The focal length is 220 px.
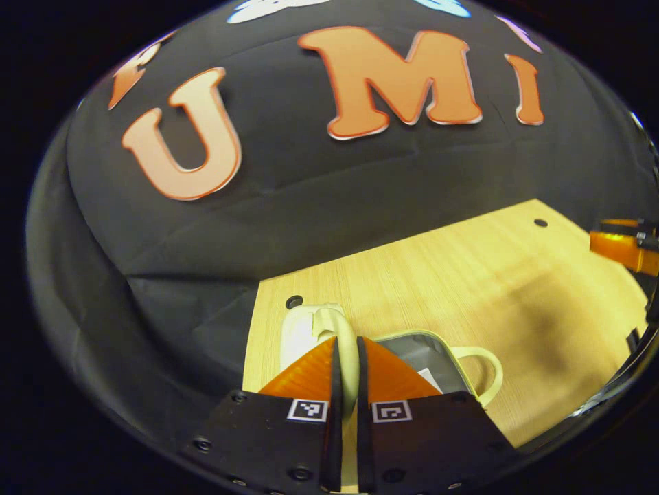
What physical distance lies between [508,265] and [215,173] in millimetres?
790

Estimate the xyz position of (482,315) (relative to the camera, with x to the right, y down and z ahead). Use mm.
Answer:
(344, 175, 386)

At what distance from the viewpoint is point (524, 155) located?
453mm

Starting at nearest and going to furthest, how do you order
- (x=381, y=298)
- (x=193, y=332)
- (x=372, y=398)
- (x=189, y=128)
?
(x=372, y=398)
(x=189, y=128)
(x=381, y=298)
(x=193, y=332)

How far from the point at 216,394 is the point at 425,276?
1.099 meters

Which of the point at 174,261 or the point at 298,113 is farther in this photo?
the point at 174,261

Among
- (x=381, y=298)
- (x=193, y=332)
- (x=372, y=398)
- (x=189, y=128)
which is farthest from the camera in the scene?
(x=193, y=332)

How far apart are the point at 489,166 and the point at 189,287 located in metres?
1.103

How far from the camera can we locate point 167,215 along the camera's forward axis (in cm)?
47.3

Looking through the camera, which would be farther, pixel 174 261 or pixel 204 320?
pixel 204 320

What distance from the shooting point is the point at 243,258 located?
0.642 metres

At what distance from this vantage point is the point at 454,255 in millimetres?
570

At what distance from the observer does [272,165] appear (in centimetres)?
44.4

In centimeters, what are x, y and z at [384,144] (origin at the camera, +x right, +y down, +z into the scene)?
(11.7, -26.3, 43.2)

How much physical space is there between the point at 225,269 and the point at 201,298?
21.9 centimetres

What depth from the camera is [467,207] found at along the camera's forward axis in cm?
60.8

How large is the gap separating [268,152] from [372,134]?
0.228 metres

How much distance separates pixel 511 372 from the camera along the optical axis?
24.5 centimetres

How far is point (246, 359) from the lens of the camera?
1.652 feet

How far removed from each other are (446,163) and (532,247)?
0.400 m

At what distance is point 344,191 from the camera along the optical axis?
52.2 cm

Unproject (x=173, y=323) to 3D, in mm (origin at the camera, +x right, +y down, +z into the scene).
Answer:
(-607, 319, 636)

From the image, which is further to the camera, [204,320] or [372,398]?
[204,320]
